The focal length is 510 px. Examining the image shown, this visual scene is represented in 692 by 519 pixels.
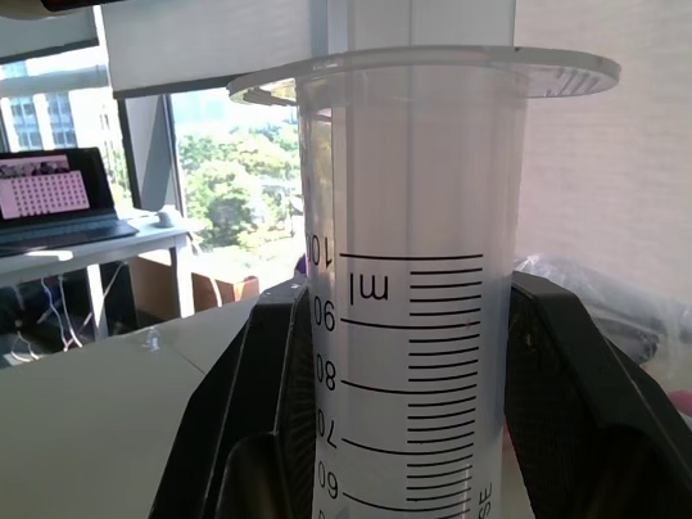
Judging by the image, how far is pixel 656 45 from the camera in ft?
1.866

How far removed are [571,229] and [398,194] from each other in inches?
27.15

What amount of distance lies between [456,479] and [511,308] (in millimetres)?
30

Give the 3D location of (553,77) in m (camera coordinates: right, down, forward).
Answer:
(0.030, -0.026, 0.073)

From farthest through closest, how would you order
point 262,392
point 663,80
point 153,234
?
point 153,234 → point 663,80 → point 262,392

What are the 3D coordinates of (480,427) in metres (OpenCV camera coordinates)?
(0.022, 0.028, 0.083)

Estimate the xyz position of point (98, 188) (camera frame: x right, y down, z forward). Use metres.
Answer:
(-0.625, -0.180, 1.280)

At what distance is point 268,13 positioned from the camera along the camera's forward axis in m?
0.995

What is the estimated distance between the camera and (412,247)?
7.3cm

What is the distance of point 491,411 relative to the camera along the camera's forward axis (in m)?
0.083

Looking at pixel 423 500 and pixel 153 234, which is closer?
pixel 423 500

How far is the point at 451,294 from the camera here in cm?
7.5

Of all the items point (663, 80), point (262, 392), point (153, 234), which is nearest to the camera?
point (262, 392)

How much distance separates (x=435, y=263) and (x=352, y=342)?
18 millimetres

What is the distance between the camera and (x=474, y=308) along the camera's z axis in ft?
0.251

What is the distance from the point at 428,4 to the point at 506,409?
0.217 ft

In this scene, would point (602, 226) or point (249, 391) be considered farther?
point (602, 226)

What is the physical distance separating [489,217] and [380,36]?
0.031m

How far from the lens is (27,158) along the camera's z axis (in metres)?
1.209

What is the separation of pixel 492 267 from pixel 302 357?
0.032 metres

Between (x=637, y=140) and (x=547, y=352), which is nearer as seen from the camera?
(x=547, y=352)

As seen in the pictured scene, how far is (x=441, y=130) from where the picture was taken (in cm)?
7.2

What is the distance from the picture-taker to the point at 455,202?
0.073 metres
